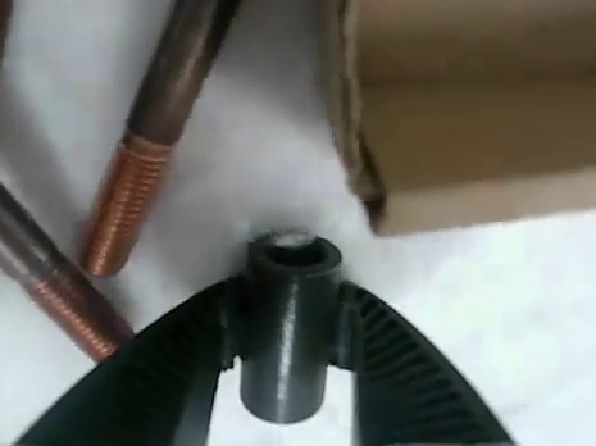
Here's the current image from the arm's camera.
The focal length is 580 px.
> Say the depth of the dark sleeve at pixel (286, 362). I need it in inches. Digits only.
4.5
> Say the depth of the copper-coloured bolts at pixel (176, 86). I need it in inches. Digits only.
3.8
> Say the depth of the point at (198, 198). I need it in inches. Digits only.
4.5
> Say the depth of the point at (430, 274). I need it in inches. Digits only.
5.0
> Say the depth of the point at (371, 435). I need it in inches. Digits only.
3.3
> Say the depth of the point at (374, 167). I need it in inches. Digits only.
3.1
